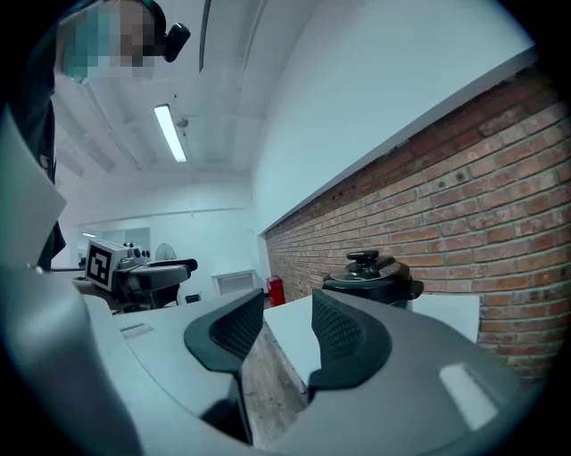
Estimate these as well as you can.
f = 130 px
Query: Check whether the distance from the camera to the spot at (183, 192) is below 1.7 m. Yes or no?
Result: no
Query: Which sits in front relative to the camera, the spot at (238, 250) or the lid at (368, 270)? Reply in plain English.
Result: Out of the spot at (238, 250) and the lid at (368, 270), closest to the camera is the lid at (368, 270).
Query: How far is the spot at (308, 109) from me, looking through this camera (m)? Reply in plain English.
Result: The z-distance from the camera to the spot at (308, 109) is 0.8 m.
